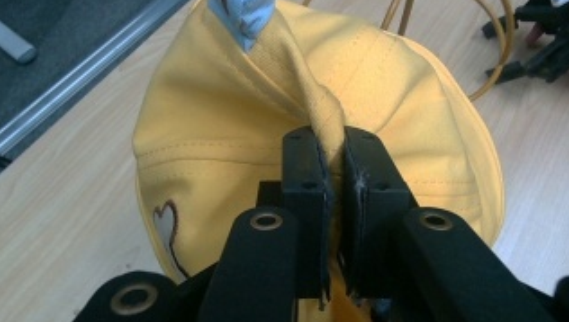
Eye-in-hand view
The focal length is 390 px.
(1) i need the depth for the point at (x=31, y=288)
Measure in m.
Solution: 0.406 meters
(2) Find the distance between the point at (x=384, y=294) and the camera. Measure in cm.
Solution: 8.5 centimeters
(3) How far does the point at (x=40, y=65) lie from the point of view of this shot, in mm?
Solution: 1296 millimeters
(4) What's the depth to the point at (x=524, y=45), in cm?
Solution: 51.0 centimeters
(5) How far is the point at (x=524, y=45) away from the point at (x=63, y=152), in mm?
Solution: 605 millimeters
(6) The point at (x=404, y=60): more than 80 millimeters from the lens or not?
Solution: yes
